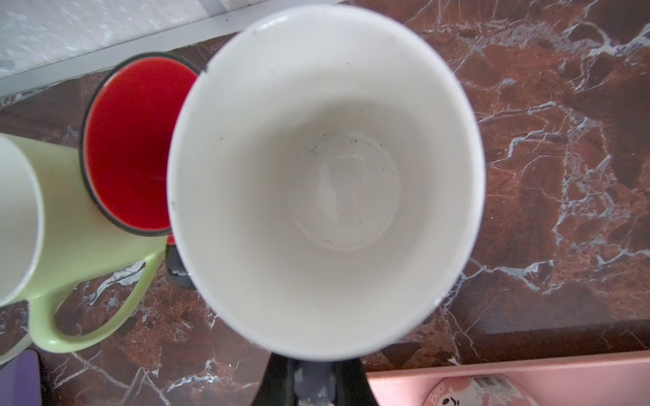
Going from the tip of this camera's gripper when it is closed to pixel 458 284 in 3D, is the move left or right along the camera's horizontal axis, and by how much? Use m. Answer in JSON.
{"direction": "right", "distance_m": 0.103}

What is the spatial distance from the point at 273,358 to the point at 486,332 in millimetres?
177

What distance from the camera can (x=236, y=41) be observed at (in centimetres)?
6.1

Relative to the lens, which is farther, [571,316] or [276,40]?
[571,316]

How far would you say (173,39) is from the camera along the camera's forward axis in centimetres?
22.1

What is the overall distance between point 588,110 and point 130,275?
0.40 metres

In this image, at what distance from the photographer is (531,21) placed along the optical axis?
166 mm

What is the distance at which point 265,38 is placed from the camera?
0.06 metres

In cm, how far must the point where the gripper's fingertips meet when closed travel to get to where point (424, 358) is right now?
12.9

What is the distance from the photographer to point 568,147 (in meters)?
0.16

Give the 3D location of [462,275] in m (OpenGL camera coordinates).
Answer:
(0.105, -0.052, -0.173)

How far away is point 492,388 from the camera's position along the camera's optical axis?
0.500ft

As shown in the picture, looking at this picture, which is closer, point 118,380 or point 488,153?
point 488,153

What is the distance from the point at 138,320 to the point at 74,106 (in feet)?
0.70

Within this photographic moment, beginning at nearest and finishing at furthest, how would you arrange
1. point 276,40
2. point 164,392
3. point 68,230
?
point 276,40 < point 68,230 < point 164,392

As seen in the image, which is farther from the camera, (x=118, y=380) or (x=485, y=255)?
(x=118, y=380)

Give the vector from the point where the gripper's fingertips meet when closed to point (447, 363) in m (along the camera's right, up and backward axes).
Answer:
(0.095, -0.064, -0.080)

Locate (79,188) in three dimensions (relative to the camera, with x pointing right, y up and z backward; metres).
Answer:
(-0.130, 0.007, -0.121)

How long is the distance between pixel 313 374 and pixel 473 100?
197 millimetres

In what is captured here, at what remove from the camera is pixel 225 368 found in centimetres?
20.4

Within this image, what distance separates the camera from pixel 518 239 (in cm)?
16.7

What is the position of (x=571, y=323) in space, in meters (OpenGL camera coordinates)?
(0.175, -0.080, -0.161)

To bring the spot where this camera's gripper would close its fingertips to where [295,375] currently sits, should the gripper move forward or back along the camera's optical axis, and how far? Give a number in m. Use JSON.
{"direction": "back", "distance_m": 0.028}

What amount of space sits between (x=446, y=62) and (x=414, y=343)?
0.672 ft

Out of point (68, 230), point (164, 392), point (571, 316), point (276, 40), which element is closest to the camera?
point (276, 40)

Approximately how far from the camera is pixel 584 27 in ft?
0.53

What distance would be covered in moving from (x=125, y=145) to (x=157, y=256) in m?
0.09
